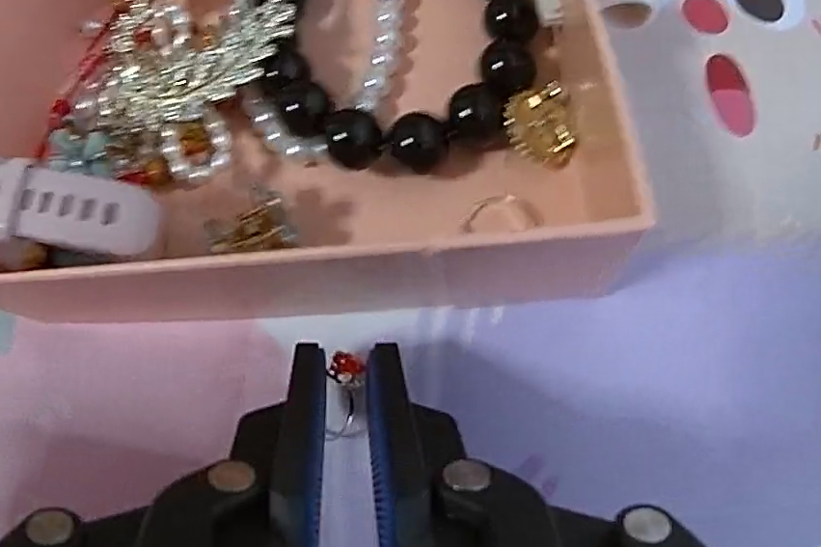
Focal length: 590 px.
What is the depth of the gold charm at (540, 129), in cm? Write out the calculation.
True size ≈ 1.8 cm
Edges: (532, 90), (548, 164)
Size in pixels = √((548 − 532)² + (164 − 90)²) = 76 px
Distance = focal length × true size ÷ size in pixels = 590 × 1.8 ÷ 76 = 14.0 cm
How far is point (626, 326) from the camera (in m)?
0.121
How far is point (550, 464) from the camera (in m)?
0.115
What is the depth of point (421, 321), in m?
0.135
